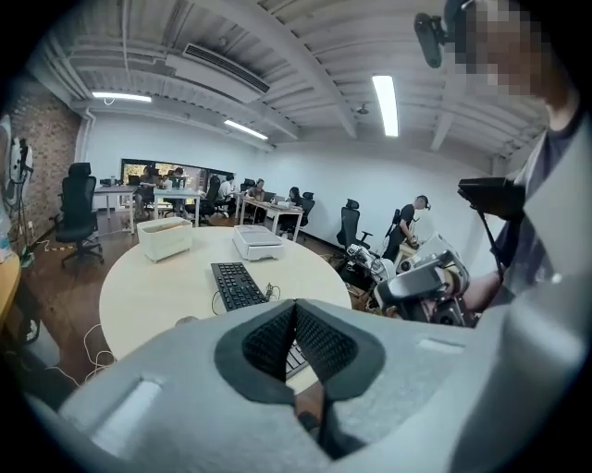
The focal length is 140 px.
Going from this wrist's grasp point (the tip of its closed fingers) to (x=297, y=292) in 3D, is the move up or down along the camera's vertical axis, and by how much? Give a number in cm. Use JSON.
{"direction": "down", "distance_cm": 16.6}

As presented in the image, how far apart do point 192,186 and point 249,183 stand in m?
1.896

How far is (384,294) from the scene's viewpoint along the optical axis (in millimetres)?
118

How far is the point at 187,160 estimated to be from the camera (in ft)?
10.277

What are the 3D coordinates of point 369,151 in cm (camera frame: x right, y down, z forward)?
(164.1, -182.0, 262.3)

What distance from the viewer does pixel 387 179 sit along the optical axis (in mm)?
2498

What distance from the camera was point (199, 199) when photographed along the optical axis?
7.087 ft

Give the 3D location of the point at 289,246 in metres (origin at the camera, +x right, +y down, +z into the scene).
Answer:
(-0.034, 0.085, 0.902)

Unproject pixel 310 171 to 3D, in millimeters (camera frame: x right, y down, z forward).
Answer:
(407, -1672, 3584)

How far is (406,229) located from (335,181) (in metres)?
1.925

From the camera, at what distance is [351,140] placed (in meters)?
2.819

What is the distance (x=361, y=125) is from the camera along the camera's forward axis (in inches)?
101.64

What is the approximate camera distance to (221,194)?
13.278 feet

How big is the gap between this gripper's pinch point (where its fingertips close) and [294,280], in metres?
0.470

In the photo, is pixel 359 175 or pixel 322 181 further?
pixel 322 181

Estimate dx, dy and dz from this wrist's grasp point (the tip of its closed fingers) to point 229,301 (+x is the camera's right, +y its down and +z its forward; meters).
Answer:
(-0.187, 0.135, 0.231)

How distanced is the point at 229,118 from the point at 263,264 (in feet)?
15.504

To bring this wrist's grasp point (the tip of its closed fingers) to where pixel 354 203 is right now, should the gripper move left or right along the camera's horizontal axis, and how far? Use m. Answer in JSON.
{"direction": "right", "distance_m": 1.165}

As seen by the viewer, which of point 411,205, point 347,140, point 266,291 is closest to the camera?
point 266,291

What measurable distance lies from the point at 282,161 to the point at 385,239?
3632 mm

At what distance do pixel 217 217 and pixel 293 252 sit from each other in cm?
355.2

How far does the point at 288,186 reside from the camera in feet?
13.372

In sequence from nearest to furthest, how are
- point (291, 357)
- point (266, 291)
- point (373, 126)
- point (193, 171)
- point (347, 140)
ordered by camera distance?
point (291, 357), point (266, 291), point (373, 126), point (347, 140), point (193, 171)

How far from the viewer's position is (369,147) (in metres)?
2.605

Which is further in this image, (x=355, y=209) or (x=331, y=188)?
(x=331, y=188)

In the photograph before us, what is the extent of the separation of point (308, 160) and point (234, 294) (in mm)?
3921
